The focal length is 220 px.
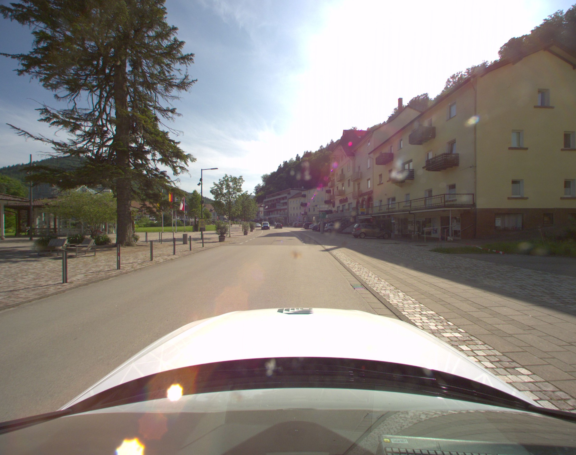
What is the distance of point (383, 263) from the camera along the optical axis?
8.56 m

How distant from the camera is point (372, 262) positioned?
29.0 feet

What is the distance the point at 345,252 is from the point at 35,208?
3539cm

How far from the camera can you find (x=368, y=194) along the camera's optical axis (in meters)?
34.9

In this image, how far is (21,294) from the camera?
5.05 m

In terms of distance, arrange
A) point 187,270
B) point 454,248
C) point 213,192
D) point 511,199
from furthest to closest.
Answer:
1. point 213,192
2. point 511,199
3. point 454,248
4. point 187,270

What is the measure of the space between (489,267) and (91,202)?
92.9 ft

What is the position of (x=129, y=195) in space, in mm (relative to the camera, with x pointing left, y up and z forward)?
(10449, 1965, 13863)

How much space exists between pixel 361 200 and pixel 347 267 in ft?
106

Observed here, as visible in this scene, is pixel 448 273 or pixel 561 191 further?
pixel 561 191

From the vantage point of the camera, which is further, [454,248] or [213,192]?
[213,192]

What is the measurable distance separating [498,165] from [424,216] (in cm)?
694

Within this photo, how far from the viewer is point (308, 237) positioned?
81.2 ft

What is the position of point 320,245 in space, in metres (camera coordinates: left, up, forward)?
(-2.03, -1.39, 15.52)

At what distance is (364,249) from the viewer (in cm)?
1296

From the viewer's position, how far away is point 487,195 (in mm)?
16220

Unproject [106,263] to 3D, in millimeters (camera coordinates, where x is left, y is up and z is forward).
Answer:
(7405, -1479, 8580)

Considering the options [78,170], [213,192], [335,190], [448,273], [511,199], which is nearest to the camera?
[448,273]

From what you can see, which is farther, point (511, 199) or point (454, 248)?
point (511, 199)

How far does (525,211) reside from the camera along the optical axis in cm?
1641

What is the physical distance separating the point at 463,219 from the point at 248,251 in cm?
1720

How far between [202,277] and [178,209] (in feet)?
40.5

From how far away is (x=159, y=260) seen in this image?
9.70 m
